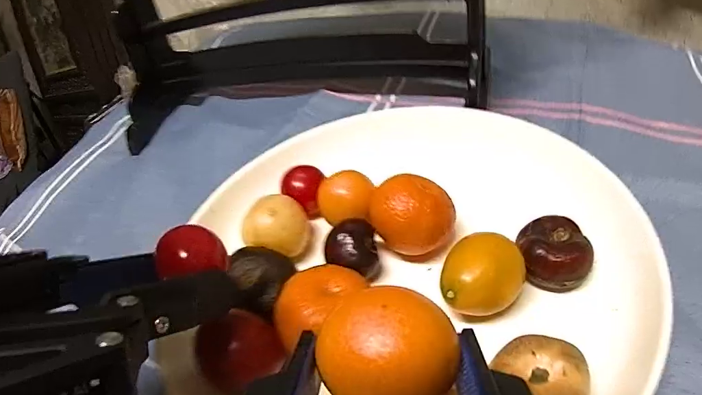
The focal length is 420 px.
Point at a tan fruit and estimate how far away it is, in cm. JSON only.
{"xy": [550, 364], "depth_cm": 14.2}
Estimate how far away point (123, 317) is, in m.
0.096
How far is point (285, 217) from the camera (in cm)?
21.9
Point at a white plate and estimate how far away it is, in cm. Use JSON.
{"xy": [507, 172], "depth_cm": 24.8}
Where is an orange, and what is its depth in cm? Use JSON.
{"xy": [386, 345], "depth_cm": 9.8}
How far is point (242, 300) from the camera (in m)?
0.195
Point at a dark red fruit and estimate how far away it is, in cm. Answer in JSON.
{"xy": [188, 247], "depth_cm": 14.8}
